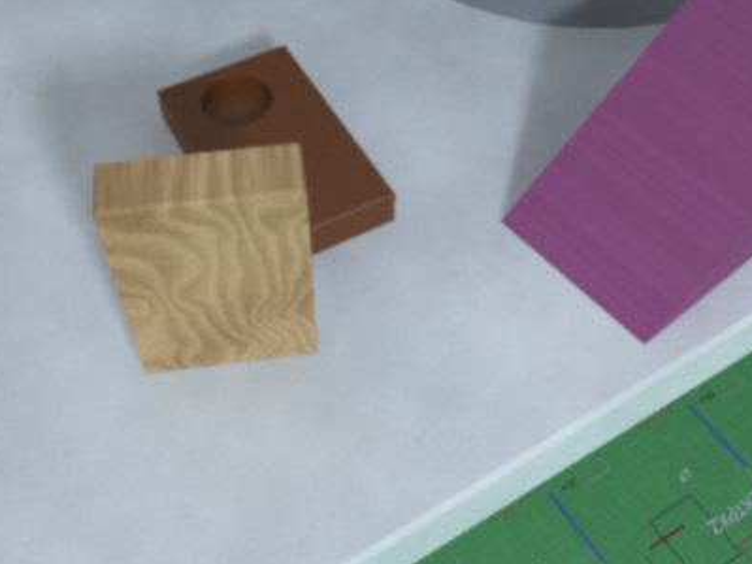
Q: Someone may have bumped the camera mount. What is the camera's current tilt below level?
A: 55°
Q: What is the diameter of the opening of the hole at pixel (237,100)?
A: 26 mm
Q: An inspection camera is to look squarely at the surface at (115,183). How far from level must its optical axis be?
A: 90°
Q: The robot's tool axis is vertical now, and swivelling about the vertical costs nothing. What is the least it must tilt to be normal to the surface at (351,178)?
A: 0°
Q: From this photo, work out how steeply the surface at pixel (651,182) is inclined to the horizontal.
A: 35°
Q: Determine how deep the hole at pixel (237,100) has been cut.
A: 6 mm
